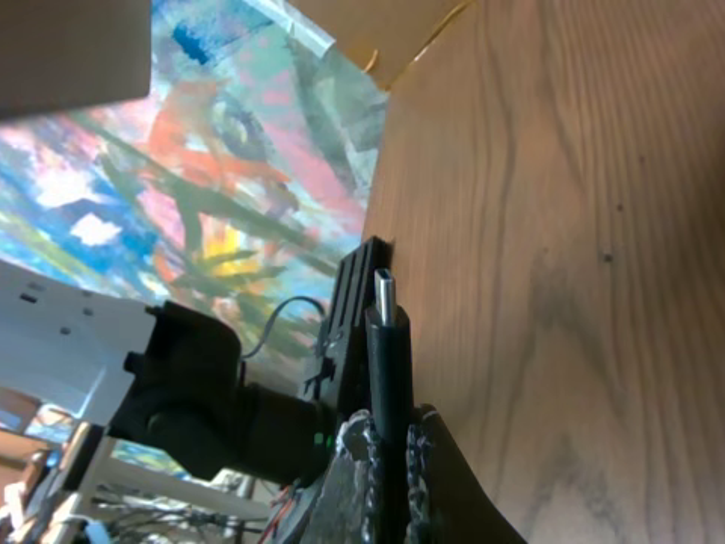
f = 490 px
Question: Please tell me the depth of pixel <644, 204> as seen from the camera. [cm]
Answer: 25.6cm

Question: I want to know how far pixel <370, 127> is from pixel <12, 188>. [cm]
Answer: 85.6cm

Question: Find the depth of pixel <240, 289>. [cm]
Answer: 131.5cm

